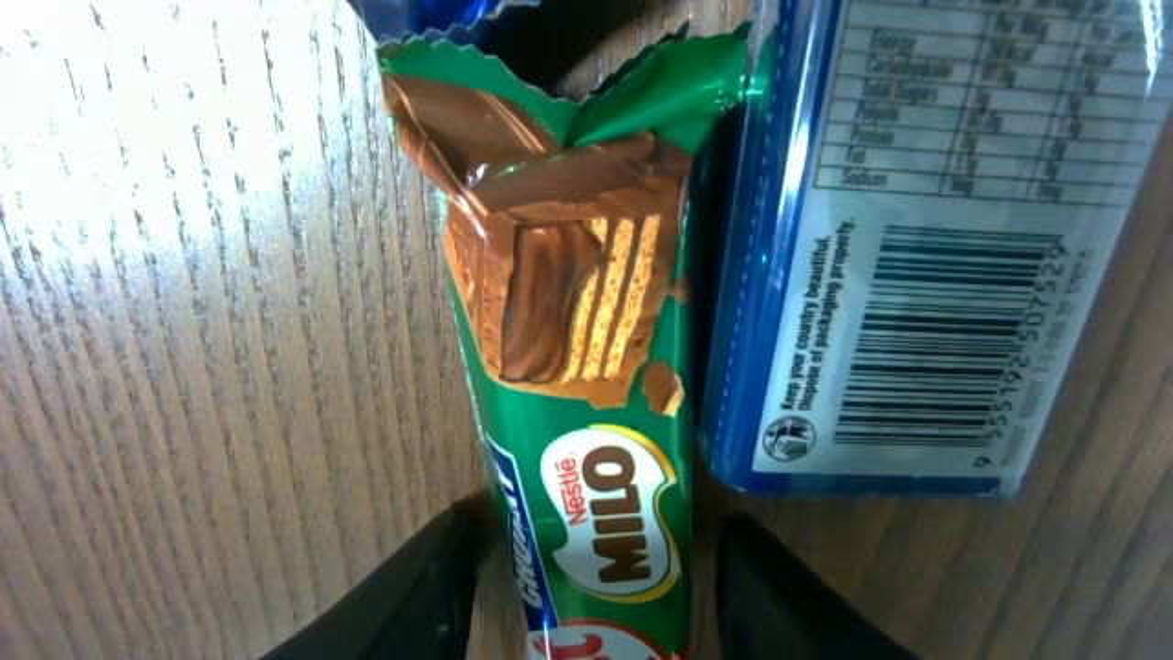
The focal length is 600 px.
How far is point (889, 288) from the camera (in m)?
0.060
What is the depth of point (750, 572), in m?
0.076
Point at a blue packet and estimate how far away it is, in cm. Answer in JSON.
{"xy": [955, 120], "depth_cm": 5.4}
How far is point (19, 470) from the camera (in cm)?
8.7
